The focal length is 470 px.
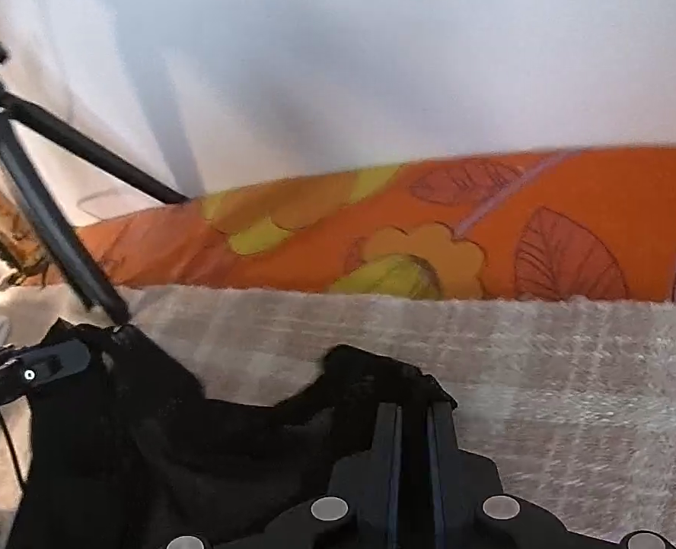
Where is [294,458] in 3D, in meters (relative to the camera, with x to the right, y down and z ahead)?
(-0.016, 0.059, 0.145)

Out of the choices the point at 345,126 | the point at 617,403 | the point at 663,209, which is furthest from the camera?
the point at 345,126

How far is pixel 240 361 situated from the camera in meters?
0.191

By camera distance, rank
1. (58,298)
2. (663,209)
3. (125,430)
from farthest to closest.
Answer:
(58,298), (125,430), (663,209)

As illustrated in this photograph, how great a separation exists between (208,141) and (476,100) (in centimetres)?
16.9

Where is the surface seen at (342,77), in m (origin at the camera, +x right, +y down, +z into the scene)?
(0.000, -0.091, 0.204)

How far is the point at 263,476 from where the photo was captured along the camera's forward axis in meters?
0.150

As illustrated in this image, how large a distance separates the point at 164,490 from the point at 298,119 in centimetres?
18.8

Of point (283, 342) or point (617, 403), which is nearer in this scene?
point (617, 403)

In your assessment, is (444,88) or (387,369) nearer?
(387,369)

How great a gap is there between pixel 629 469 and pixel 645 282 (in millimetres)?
65

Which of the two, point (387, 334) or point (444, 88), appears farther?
point (444, 88)

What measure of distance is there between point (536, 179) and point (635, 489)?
0.131m

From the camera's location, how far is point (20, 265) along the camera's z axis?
0.533 m

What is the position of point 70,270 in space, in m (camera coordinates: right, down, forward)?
(-0.166, -0.004, 0.256)

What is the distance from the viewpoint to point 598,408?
0.107 metres

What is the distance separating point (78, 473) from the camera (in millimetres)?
189

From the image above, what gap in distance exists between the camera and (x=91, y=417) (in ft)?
0.700

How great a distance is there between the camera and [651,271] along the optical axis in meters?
0.129

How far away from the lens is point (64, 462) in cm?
19.4

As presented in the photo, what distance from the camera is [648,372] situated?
10.5 cm

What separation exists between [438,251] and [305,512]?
0.127 metres

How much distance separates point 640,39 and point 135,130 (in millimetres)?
300
